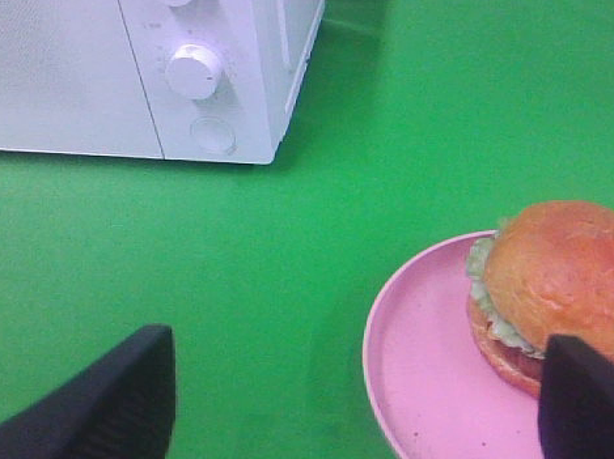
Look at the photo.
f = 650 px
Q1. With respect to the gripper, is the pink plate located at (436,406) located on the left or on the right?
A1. Right.

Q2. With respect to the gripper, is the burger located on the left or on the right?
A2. Right.

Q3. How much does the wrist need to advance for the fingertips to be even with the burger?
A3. 18.6 centimeters ahead.

